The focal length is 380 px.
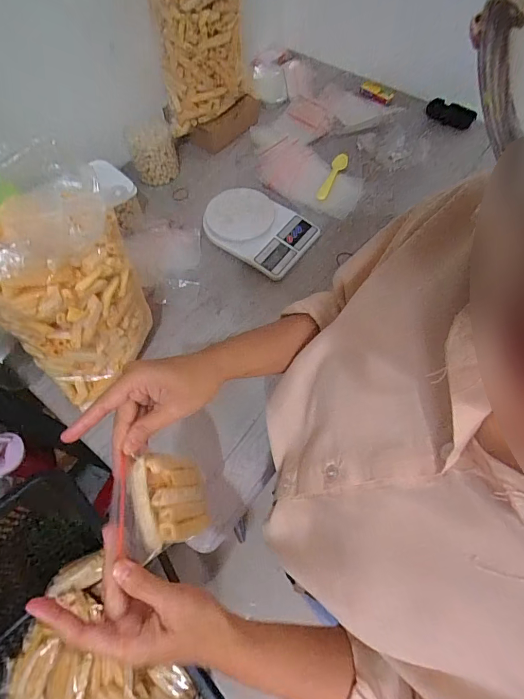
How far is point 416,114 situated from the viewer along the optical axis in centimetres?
89.4

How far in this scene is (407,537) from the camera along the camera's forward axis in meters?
0.23

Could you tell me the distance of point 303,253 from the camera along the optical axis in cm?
72.3

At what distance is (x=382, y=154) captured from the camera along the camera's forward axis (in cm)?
84.5

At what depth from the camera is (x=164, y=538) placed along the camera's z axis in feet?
1.00

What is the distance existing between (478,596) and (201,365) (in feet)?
0.78

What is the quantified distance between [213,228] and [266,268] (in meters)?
0.13

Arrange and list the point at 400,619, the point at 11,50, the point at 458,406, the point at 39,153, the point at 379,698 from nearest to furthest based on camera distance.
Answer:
1. the point at 458,406
2. the point at 400,619
3. the point at 379,698
4. the point at 39,153
5. the point at 11,50

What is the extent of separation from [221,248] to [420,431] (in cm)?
58.0

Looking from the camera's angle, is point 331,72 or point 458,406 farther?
point 331,72

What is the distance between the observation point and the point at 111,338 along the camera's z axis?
50.7 centimetres

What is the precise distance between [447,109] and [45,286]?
0.97 meters

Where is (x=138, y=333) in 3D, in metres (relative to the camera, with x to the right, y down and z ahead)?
(-0.180, -0.023, 0.553)

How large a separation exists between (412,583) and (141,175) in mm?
841

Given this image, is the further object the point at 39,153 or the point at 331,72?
the point at 331,72

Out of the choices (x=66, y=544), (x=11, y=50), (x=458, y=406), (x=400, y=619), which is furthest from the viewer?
(x=66, y=544)

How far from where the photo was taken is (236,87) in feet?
2.68

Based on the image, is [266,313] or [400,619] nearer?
[400,619]

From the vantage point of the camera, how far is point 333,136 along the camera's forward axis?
2.827 feet

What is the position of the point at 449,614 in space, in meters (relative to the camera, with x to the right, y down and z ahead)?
(0.102, 0.144, 0.207)

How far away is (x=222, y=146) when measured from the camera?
0.92 metres

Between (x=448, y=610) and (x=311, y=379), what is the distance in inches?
7.17

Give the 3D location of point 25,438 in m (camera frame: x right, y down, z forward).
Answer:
(-0.449, 0.170, 0.724)
